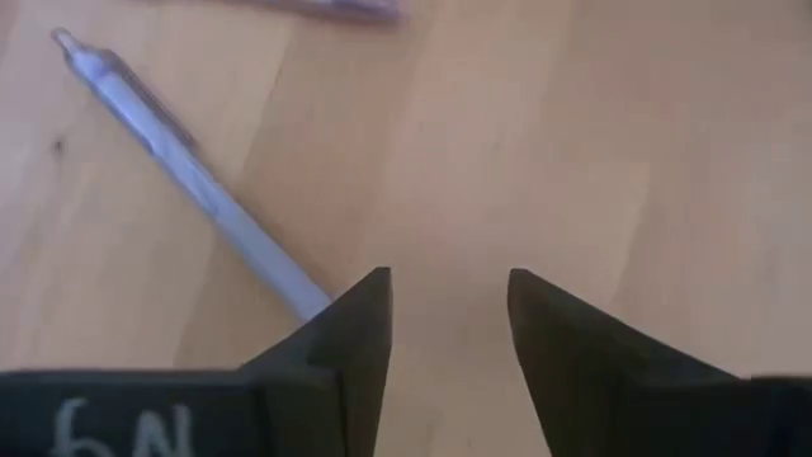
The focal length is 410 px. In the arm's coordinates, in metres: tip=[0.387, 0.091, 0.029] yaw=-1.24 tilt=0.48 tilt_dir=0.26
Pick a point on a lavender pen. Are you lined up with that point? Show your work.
Lavender pen: at (190, 178)
Going straight down, the gripper lands at: (431, 292)
Offset right in the image ~ -0.081 m
Offset up in the image ~ 0.037 m
Image right, in the arm's axes = (cos(yaw), sin(yaw)) = (cos(-1.24), sin(-1.24)) = (0.325, -0.946)
Image up, in the arm's axes = (-sin(yaw), cos(yaw)) = (0.946, 0.325)
Move = offset right * image right + offset up * image up = -0.081 * (0.325, -0.946) + 0.037 * (0.946, 0.325) = (0.009, 0.089) m
Goal = tip + move = (0.387, 0.091) + (0.009, 0.089) = (0.396, 0.180) m
Distance to move = sqrt(0.009**2 + 0.089**2) = 0.089 m
Lined up (within 0.02 m)? 0.089 >= 0.02, so no
